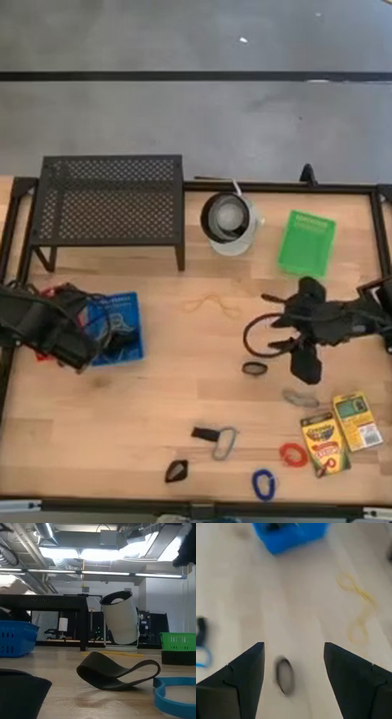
How far does the camera sit from pixel (328, 656)? Round it.
about 0.10 meters
How far does the camera sit from pixel (261, 545)? Round it.
about 0.39 meters
How far does the camera sit from pixel (203, 537)? Round it.
about 0.42 meters
How far does the camera sit from pixel (323, 641)? Round it.
about 0.29 meters
How far does the camera sit from pixel (339, 621)? Round it.
about 0.30 meters
How far does the camera sit from pixel (208, 577)? Round it.
about 0.37 meters
please estimate depth for pixel (306, 585)
Round it.
about 0.34 meters
